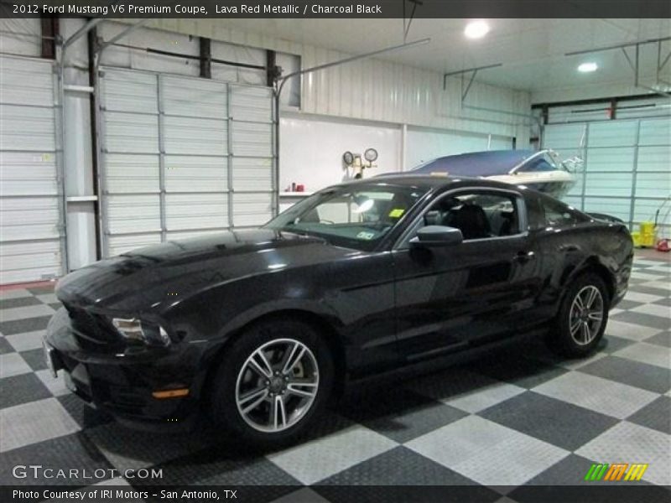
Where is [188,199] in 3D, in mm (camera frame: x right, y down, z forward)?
(-2454, -860, 8531)

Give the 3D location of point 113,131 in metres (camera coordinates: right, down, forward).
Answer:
(-3.34, -1.81, 7.70)

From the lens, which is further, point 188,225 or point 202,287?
point 188,225

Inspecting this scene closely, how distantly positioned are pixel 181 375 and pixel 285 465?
67cm

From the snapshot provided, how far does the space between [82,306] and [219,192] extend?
6.66m

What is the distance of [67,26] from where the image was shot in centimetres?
725

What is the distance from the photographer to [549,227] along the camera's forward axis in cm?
371

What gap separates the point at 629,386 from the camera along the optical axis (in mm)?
3484

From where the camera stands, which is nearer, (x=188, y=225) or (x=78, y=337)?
(x=78, y=337)

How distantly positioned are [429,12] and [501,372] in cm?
598

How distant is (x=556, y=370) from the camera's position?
3750 millimetres

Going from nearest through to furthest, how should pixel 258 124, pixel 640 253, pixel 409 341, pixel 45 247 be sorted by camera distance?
pixel 409 341
pixel 45 247
pixel 258 124
pixel 640 253

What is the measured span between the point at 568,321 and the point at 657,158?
443 inches

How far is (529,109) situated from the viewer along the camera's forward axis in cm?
1535

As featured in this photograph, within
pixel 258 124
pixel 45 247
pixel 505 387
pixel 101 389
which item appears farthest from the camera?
pixel 258 124

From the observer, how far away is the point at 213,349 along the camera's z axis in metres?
2.25

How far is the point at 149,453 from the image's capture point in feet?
8.18

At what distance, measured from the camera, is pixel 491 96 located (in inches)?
551

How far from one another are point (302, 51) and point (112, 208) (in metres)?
4.61

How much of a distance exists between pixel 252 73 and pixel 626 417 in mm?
8109

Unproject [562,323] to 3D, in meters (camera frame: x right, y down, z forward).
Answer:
(1.67, 0.53, 3.78)

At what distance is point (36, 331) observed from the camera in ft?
15.1

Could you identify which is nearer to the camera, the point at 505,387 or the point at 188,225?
the point at 505,387
